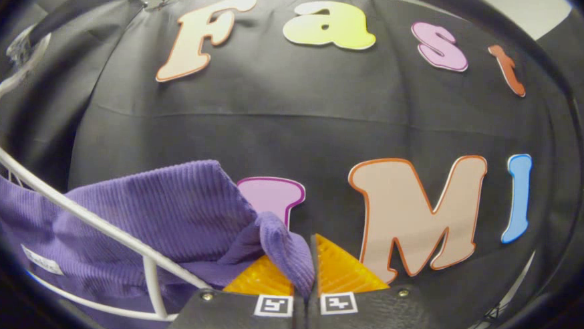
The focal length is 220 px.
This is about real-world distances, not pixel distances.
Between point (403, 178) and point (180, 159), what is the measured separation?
411 mm

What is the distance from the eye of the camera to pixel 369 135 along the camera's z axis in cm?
36.2

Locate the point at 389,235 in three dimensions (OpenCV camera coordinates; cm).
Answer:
(16.4, 14.1, 32.3)

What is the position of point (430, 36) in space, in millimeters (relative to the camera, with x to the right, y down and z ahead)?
(420, -431, 433)

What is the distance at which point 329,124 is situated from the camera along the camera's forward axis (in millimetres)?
371

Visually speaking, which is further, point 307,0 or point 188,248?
point 307,0

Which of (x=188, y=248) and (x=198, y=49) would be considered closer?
(x=188, y=248)

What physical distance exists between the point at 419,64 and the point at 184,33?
2.099 feet

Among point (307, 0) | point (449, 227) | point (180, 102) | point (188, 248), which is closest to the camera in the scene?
point (188, 248)

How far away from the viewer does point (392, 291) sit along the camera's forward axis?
0.07 metres

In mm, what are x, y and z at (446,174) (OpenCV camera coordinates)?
(299, 29, 337)

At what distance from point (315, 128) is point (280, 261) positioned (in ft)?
0.99

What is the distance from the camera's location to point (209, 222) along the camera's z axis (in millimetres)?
129

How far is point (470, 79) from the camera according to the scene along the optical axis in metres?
0.40

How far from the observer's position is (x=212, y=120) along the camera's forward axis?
38.7 cm

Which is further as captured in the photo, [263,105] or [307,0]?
[307,0]

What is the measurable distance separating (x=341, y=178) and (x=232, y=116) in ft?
0.78

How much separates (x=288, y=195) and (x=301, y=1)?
2.069 feet

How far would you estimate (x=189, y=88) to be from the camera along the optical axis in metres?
0.41

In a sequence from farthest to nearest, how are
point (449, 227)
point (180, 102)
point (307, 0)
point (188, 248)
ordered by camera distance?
point (307, 0) > point (180, 102) > point (449, 227) > point (188, 248)

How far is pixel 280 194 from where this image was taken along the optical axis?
352 mm

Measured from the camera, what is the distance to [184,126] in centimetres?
38.9

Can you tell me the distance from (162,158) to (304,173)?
289mm
